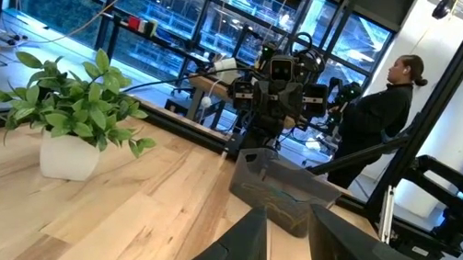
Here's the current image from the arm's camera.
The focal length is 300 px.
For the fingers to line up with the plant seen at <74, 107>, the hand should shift 21.9 centimetres to the left.
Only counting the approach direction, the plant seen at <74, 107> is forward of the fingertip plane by 23.1 centimetres.
